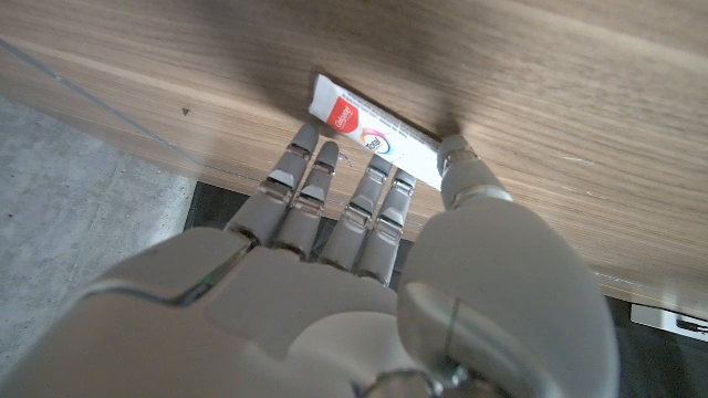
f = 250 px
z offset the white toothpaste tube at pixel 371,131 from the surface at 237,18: 1.3in
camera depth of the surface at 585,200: 6.7in
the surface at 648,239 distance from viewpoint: 8.2in
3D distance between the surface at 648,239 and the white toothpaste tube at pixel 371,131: 10.2in
